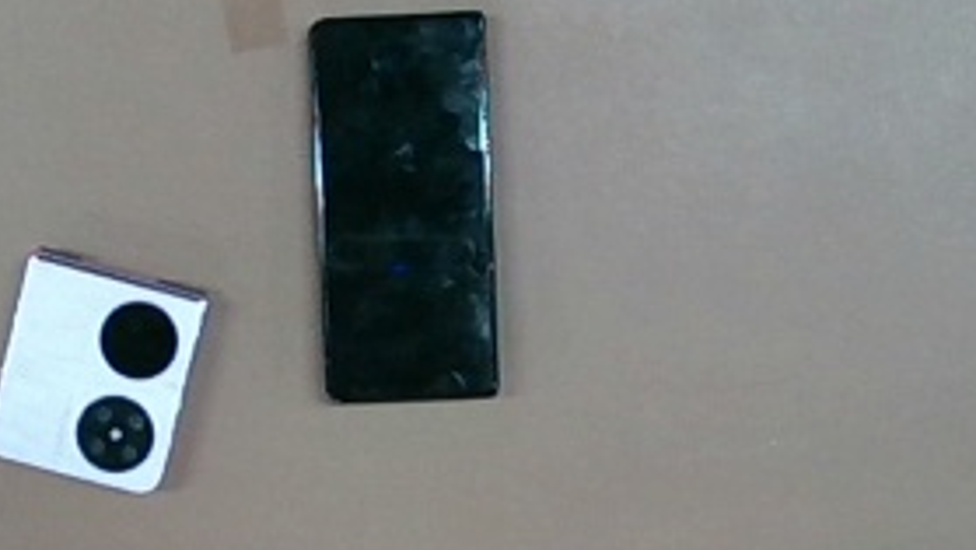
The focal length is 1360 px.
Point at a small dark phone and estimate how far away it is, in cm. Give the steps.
Location: (400, 82)
Endpoints: (396, 14), (414, 399)
Apparent size = √((414 - 396)² + (399 - 14)²) = 385 px
Real size ≈ 15.6 cm
Distance = focal length × real size / apparent size = 1360 × 15.6 / 385 = 55.1 cm
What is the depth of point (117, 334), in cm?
55.1
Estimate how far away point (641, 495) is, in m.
0.577
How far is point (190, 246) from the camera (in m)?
0.562
